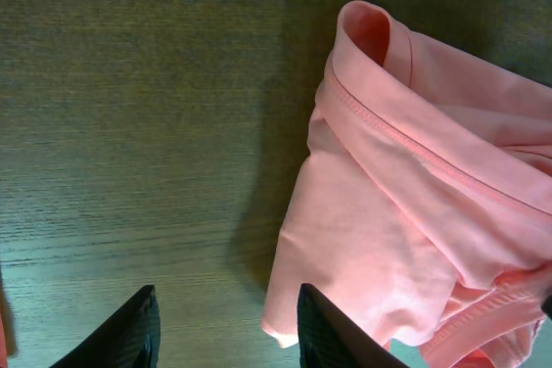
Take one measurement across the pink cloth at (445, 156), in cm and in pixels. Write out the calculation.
Physical size ≈ 16.9 cm
Edges: (398, 339), (472, 56)
Size in pixels = √((472 − 398)² + (339 − 56)²) = 293 px
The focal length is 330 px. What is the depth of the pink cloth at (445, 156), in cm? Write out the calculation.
Distance = focal length × physical size / size in pixels = 330 × 16.9 / 293 = 19.0 cm
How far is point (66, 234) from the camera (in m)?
0.204
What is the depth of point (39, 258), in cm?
20.8
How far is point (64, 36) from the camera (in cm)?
15.9
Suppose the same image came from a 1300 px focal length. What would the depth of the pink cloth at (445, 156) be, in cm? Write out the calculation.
Distance = focal length × physical size / size in pixels = 1300 × 16.9 / 293 = 75.0 cm
